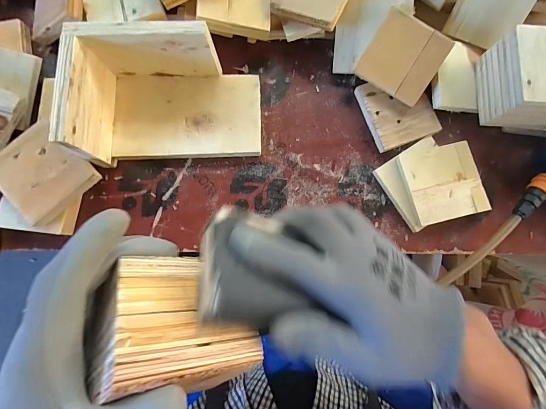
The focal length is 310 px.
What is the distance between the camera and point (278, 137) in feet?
1.285

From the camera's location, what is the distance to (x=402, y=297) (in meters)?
0.204

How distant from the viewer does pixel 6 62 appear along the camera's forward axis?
0.380m

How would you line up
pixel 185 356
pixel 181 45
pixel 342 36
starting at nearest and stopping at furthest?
pixel 185 356
pixel 181 45
pixel 342 36

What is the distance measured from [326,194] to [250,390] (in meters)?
0.246

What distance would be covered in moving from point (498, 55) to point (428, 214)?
0.667 ft

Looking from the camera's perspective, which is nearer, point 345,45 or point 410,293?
point 410,293

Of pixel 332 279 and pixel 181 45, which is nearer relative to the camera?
pixel 332 279

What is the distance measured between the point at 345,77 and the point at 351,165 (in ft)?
0.397

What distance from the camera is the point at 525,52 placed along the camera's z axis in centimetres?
30.1

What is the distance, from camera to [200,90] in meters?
0.385

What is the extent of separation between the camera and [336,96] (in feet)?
1.307

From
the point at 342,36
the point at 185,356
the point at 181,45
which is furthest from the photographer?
the point at 342,36

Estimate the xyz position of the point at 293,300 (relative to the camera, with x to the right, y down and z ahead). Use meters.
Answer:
(0.014, 0.063, 0.207)

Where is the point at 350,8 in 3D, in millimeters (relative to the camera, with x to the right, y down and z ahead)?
(97, -243, 363)

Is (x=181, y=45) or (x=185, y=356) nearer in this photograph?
(x=185, y=356)

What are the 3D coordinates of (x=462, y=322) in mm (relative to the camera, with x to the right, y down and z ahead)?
(128, 79, 204)

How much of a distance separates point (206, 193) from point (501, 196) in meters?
0.375

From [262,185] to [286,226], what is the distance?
0.450ft

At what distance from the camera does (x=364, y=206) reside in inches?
15.00

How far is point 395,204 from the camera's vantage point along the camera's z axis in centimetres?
37.5

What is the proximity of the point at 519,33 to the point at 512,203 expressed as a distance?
0.651 feet

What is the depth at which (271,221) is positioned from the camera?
0.255 metres
